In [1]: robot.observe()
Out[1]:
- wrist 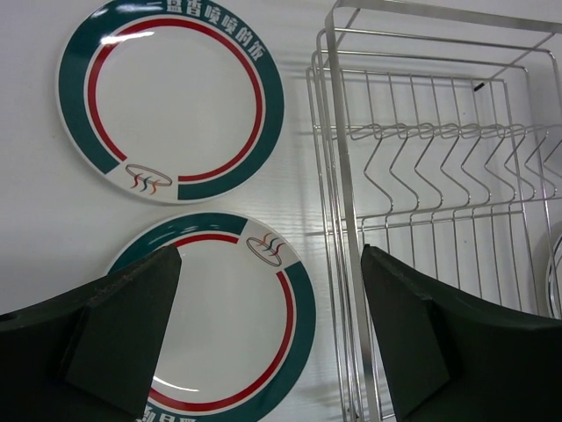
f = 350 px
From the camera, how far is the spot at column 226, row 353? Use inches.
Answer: 12.6
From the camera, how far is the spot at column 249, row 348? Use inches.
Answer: 12.9
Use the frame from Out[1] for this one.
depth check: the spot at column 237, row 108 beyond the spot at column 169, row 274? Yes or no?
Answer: Yes
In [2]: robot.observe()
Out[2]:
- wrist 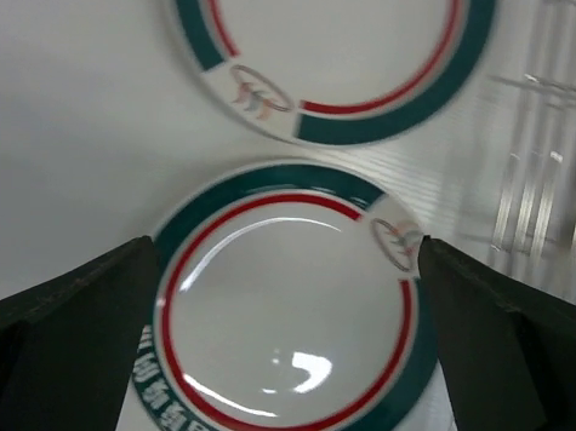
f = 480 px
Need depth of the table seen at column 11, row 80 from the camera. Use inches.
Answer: 10.6
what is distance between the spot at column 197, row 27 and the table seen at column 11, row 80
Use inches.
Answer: 4.3
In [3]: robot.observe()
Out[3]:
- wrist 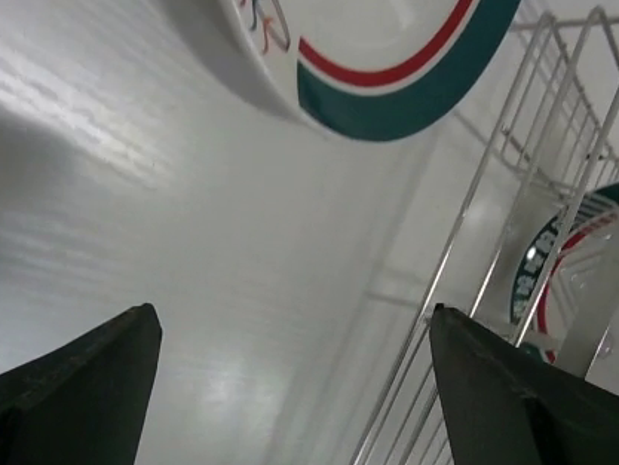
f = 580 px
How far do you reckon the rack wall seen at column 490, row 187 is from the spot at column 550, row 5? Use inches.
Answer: 4.5
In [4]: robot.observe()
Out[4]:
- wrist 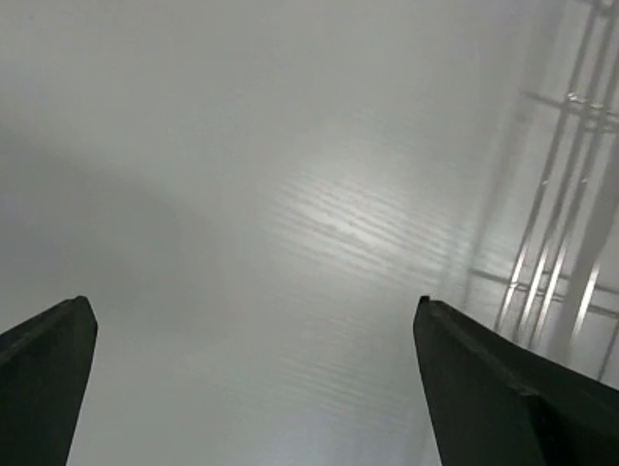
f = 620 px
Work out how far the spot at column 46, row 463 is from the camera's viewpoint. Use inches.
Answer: 4.7
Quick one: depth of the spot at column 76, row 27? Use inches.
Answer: 12.4
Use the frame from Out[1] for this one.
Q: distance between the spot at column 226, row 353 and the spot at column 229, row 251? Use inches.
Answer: 3.7
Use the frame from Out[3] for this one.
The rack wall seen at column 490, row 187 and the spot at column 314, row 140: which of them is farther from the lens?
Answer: rack wall seen at column 490, row 187
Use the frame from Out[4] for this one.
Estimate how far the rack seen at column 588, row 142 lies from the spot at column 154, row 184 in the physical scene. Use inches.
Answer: 10.0
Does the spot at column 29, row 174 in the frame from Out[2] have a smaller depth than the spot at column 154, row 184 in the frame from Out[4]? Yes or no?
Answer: Yes
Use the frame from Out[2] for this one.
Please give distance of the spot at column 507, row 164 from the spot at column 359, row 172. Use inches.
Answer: 4.3
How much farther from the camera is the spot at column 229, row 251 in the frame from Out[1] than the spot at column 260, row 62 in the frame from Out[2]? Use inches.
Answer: 2.0
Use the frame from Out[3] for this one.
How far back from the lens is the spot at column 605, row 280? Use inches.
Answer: 9.5
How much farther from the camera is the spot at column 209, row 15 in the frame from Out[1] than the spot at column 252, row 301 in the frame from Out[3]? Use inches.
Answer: 3.9
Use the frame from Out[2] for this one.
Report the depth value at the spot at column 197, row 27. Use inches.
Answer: 10.4
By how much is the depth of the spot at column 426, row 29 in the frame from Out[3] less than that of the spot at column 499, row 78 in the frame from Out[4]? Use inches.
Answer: 4.1
